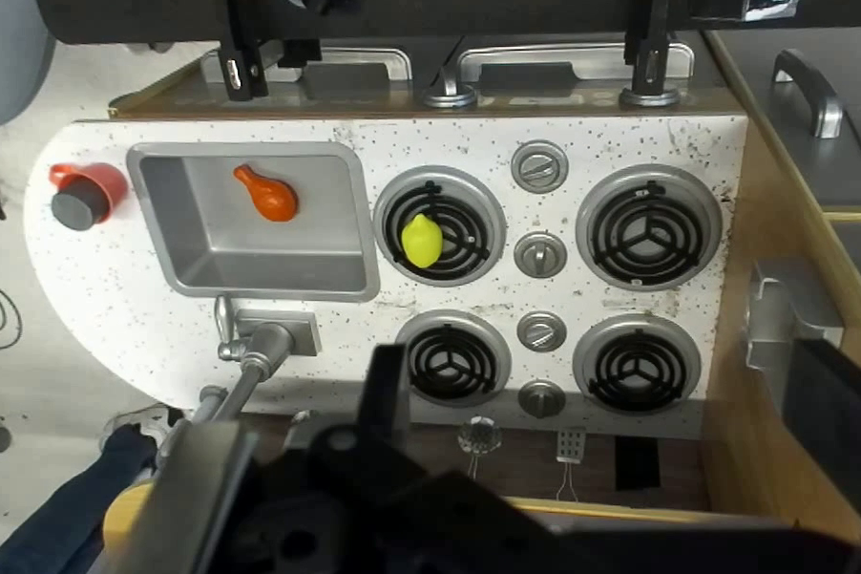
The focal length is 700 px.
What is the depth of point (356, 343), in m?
0.786
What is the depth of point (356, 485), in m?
0.100
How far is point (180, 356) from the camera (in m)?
0.843
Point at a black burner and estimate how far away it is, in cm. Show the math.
Location: (646, 236)
Edge pixels: (593, 259), (695, 217)
Size in pixels = √((695 - 593)² + (259 - 217)²) = 110 px
Real size ≈ 10.0 cm
Depth = focal length · real size / size in pixels = 700 · 10.0 / 110 = 63.6 cm
